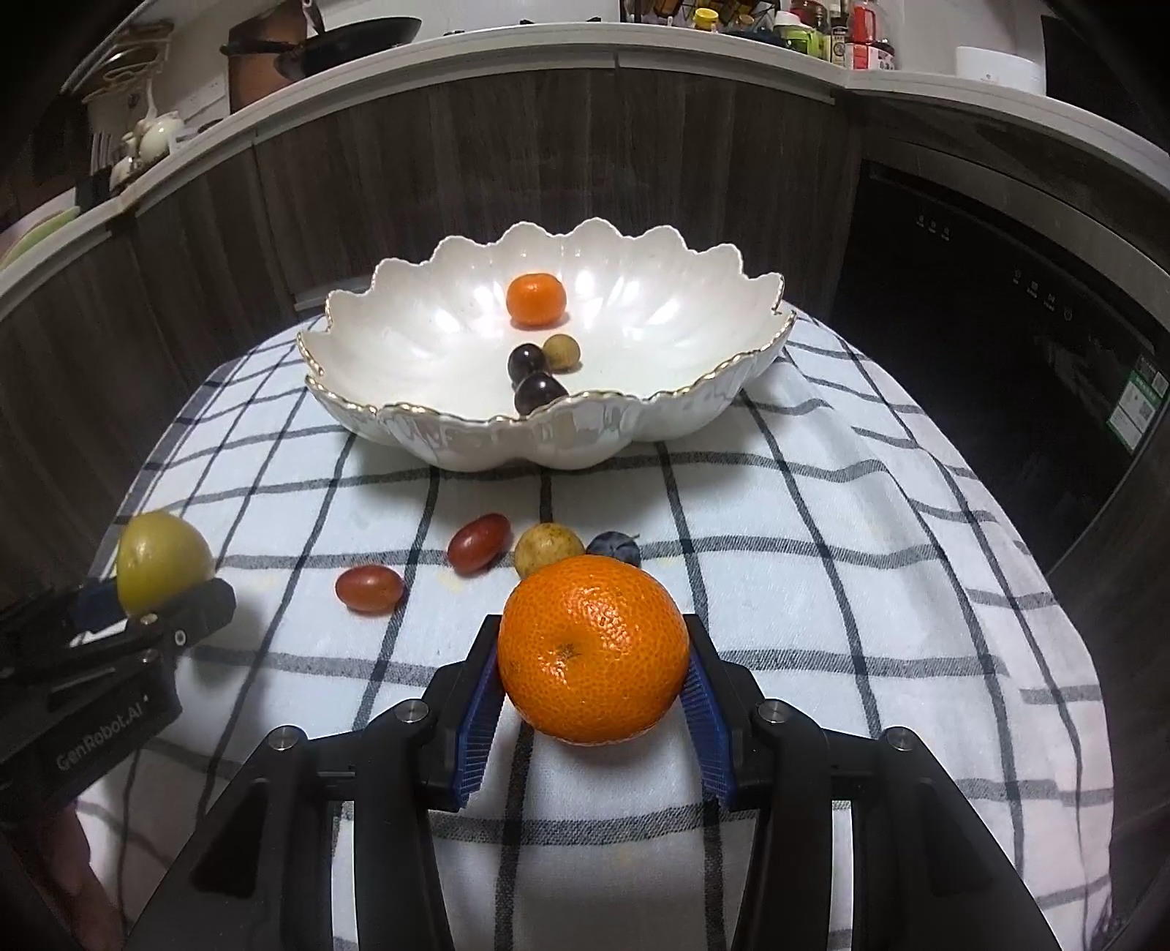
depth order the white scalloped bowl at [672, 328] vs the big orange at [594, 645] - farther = The white scalloped bowl
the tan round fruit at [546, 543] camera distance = 6in
